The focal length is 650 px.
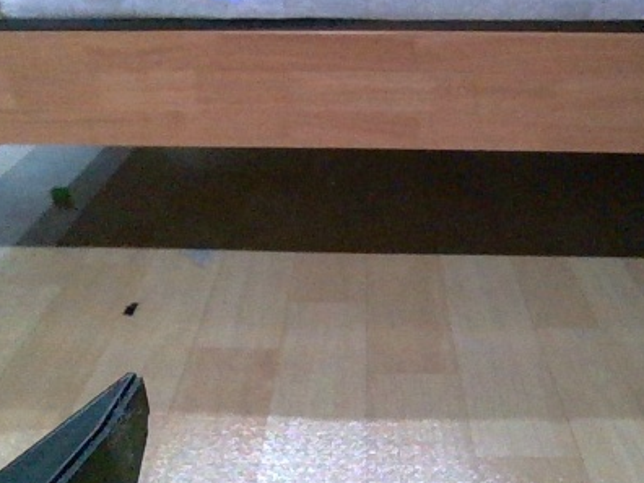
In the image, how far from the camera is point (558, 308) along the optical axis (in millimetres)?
1028

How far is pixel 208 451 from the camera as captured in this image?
80.4 cm

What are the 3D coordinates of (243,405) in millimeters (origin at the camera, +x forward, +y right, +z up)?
(871, -106, -221)

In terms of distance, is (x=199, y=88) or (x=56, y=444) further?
(x=199, y=88)

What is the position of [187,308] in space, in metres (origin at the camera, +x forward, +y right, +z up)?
(1.060, -0.217, -0.108)

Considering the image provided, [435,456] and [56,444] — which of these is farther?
[435,456]

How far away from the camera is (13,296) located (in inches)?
43.29

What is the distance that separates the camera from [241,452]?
0.80 meters

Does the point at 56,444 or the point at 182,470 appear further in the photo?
the point at 182,470

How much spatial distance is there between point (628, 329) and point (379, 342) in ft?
1.27

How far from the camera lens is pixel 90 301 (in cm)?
108.0

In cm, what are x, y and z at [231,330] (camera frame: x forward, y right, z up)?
(100.9, -13.9, -13.9)

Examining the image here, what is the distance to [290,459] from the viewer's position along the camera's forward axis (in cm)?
78.7

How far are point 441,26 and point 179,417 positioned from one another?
2.078 ft

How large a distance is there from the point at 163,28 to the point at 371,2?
11.38 inches

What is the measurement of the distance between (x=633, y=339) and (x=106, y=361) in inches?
30.95

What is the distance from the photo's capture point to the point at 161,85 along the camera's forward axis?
2.996 feet

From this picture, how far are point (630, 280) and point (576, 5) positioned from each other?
482 millimetres

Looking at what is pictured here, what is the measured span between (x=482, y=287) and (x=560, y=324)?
14.6 centimetres

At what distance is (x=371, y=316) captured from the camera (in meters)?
1.03

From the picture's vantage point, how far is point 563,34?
84.4 centimetres
